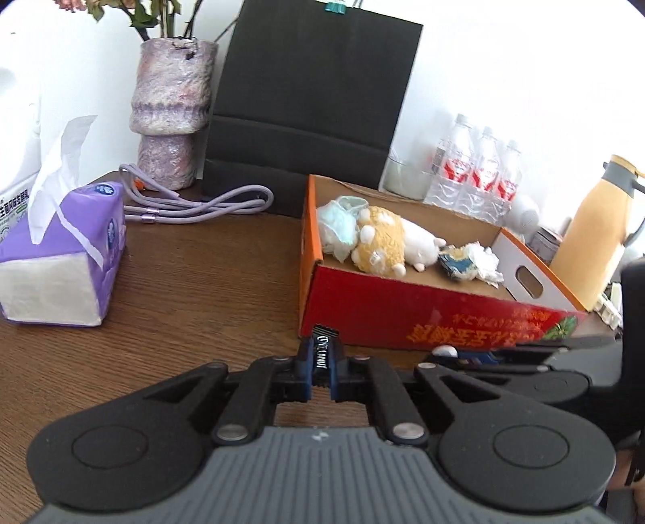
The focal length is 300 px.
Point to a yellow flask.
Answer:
(593,238)

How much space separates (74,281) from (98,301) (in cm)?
2.5

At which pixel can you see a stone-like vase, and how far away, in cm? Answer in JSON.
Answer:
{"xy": [171, 105], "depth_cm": 33.4}

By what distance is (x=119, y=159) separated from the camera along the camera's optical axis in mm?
456

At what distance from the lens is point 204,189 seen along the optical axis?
40.1cm

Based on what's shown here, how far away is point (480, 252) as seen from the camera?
0.401m

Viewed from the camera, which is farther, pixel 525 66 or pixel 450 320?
pixel 525 66

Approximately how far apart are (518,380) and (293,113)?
0.385 metres

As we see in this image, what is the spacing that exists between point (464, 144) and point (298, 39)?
0.318 m

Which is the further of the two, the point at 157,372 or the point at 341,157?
the point at 341,157

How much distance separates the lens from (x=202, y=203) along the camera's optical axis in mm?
369

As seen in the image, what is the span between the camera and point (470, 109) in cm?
45.2

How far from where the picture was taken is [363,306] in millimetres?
211

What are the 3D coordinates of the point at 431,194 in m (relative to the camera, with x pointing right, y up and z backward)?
(0.193, 0.132, -0.493)

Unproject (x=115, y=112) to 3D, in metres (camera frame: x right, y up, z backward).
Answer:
(-0.382, 0.294, -0.406)

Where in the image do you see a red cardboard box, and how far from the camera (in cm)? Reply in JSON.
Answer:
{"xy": [403, 306], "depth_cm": 21.3}

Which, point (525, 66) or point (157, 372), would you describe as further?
point (525, 66)

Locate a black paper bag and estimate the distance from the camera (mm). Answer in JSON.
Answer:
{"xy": [311, 100], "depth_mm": 355}

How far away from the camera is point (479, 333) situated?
0.783ft

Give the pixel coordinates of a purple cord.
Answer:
[202,201]

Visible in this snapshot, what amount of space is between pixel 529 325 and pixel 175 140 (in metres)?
0.506

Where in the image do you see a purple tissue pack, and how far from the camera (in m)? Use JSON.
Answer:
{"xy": [65, 258], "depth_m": 0.142}

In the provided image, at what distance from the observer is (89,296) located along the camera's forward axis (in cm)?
16.3
